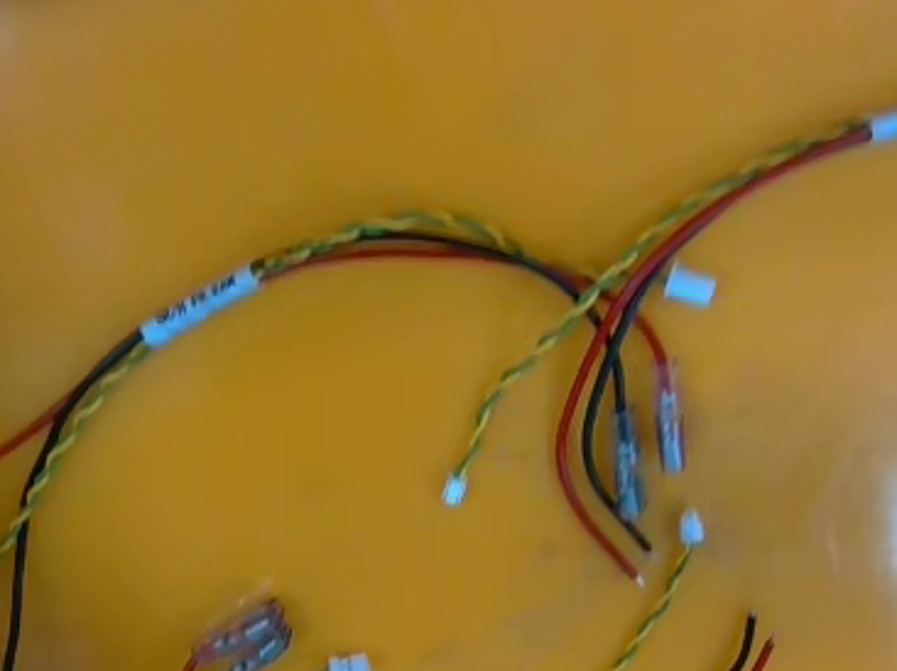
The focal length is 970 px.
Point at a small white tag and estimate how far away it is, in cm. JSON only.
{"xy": [194, 309], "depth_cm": 17.4}
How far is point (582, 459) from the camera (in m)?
0.193
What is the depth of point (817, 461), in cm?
19.5
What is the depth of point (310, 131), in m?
0.162
